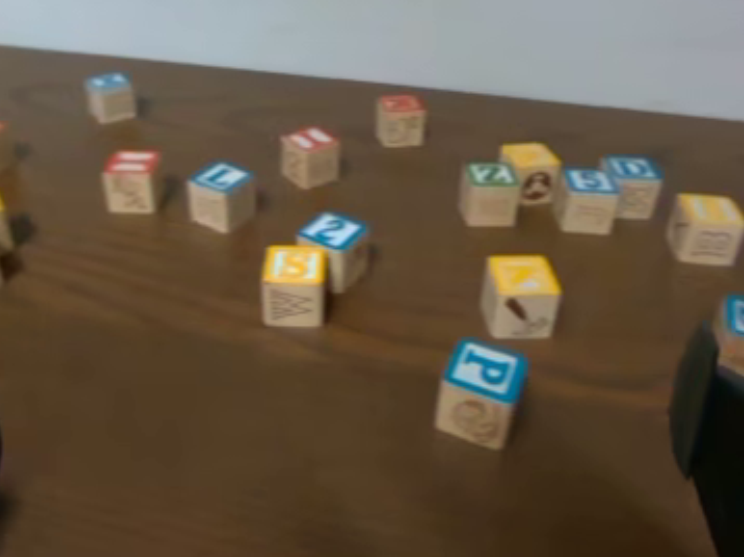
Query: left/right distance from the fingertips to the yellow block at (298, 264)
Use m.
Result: Left: 0.018 meters
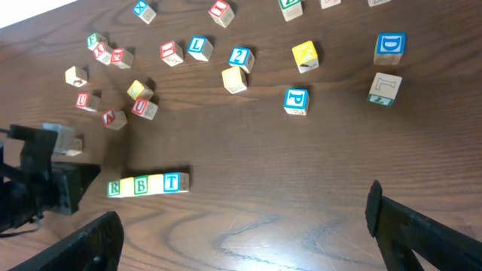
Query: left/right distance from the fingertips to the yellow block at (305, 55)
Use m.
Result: Right: 0.094 meters
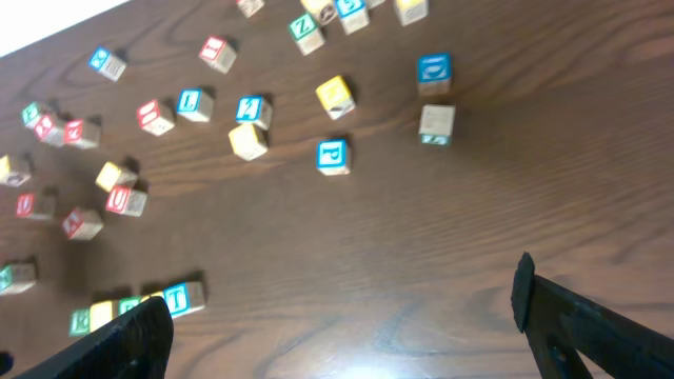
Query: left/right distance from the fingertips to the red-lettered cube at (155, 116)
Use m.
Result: Left: 0.232 meters
